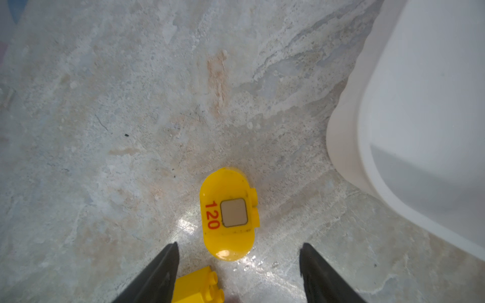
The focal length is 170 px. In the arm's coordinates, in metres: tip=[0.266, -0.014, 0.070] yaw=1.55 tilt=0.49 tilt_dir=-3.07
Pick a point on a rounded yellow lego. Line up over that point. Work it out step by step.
Rounded yellow lego: pixel (229, 213)
Where the gripper would land: (239, 228)
Offset right in the picture ≈ -0.007 m
Offset up in the picture ≈ 0.010 m
Picture right, in the arm's axes = (cos(yaw), sin(yaw)) = (cos(1.55), sin(1.55)) = (0.021, 1.000)
Picture up, in the arm's axes = (-sin(yaw), cos(yaw)) = (-1.000, 0.021)
Move = offset right × picture right + offset up × picture up = -0.007 × (0.021, 1.000) + 0.010 × (-1.000, 0.021) = (-0.010, -0.007) m
Goal = tip + move = (0.266, -0.014) + (-0.010, -0.007) = (0.256, -0.021) m
Distance to move = √((-0.010)² + (-0.007)²) = 0.012 m
Lined up before moving (within 0.02 m)? 0.012 < 0.02, so yes
